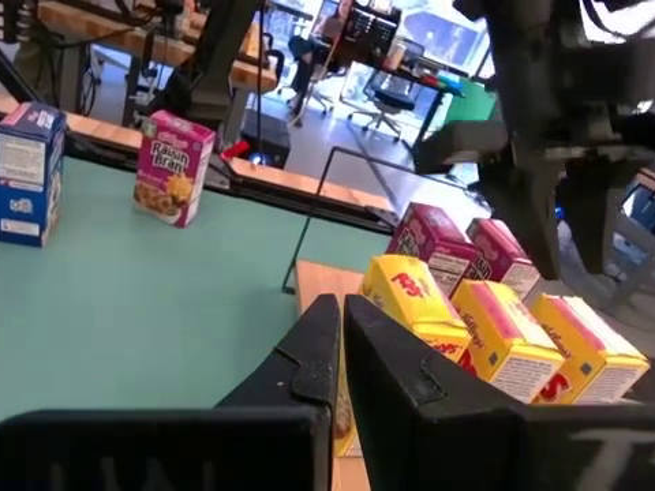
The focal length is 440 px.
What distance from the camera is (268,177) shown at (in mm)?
752

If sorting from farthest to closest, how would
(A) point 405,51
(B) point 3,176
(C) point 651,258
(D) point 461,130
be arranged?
(A) point 405,51, (C) point 651,258, (B) point 3,176, (D) point 461,130

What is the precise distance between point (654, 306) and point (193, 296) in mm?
3886

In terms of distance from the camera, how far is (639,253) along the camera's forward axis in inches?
135.14

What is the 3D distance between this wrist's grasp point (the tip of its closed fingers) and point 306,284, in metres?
0.36

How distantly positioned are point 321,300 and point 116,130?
28.89 inches

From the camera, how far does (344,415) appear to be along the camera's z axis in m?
0.30

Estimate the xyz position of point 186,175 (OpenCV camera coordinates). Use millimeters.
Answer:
(-167, -83, 514)

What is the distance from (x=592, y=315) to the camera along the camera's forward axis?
33.8cm

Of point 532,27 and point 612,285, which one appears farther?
point 612,285

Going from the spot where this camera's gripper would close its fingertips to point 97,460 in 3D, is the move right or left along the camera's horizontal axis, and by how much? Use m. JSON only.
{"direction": "left", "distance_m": 0.024}

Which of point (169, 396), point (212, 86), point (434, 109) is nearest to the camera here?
point (169, 396)

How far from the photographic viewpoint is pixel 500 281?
0.40 metres

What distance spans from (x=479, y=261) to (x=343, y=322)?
36.1 centimetres

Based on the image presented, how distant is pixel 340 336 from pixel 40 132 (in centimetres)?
40.7

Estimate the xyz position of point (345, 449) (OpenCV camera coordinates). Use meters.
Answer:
(0.012, 0.136, 0.297)

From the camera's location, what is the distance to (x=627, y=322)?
289.3 cm

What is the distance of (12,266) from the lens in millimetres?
395

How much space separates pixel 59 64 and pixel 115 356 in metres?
1.53

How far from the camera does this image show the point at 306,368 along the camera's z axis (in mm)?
69

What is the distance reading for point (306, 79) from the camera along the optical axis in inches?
156.38

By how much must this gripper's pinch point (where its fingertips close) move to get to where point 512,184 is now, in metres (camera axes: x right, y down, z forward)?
(0.108, -0.055, 0.168)

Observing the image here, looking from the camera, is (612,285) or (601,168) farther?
(612,285)

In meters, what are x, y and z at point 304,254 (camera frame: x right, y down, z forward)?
(-0.031, 0.012, 0.594)

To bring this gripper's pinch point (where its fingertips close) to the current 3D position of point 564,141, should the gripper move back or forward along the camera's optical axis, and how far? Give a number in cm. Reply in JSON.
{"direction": "forward", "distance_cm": 16.4}

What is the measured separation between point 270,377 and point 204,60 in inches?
21.71

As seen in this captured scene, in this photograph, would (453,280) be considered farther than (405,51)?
No
